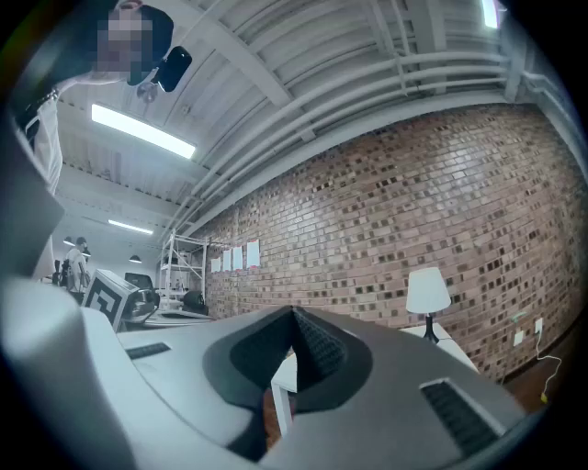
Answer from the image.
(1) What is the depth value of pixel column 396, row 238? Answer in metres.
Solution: It's roughly 0.787m from the lens.
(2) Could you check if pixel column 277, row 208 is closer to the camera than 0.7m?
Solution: no
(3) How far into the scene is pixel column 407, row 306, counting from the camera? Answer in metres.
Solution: It's roughly 0.488m from the lens.
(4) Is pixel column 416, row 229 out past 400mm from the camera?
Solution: yes
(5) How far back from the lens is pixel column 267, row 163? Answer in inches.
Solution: 68.0in, roughly.
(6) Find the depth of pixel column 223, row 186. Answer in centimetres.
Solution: Looks like 178.4cm.
